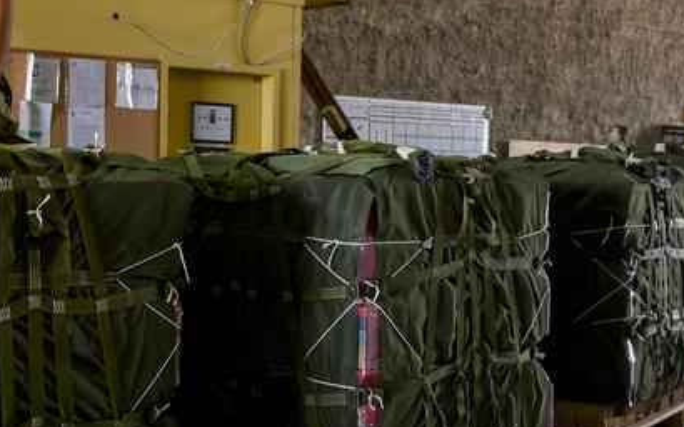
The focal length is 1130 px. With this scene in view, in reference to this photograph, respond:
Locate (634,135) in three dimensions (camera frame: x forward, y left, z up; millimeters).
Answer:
(16029, -4145, 1105)

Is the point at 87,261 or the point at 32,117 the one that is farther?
the point at 32,117

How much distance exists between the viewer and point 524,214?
465cm

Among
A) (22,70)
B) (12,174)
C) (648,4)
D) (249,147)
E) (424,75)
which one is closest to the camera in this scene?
(12,174)

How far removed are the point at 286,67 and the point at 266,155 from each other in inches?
194

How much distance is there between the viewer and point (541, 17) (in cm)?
1401

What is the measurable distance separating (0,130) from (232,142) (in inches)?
203

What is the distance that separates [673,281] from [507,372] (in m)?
1.76

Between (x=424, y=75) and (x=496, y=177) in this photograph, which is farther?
(x=424, y=75)

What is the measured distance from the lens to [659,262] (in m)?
5.71

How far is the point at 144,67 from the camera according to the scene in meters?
8.17

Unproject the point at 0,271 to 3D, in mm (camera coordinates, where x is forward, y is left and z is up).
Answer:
(3048, 929, -156)

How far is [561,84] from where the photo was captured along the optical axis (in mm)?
14486

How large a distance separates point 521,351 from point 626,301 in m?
1.01

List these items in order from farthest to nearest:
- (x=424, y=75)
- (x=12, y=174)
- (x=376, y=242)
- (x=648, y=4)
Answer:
(x=648, y=4) > (x=424, y=75) > (x=376, y=242) > (x=12, y=174)

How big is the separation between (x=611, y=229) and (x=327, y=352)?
2038 millimetres

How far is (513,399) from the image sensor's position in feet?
14.9

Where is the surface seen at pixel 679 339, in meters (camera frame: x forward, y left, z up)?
(5.98, -1.77, -0.66)

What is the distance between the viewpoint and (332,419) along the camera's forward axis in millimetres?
3936

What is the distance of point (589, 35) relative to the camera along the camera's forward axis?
585 inches

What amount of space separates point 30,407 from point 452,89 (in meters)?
10.1

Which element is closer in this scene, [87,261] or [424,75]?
[87,261]

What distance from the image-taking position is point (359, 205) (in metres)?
3.87
